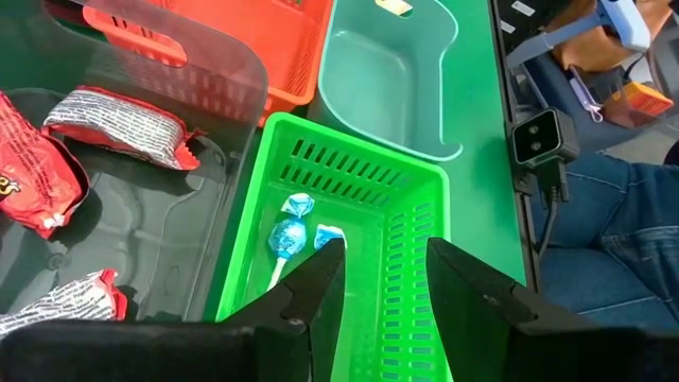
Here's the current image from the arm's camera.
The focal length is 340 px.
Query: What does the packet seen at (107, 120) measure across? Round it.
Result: My estimate is 3 cm.
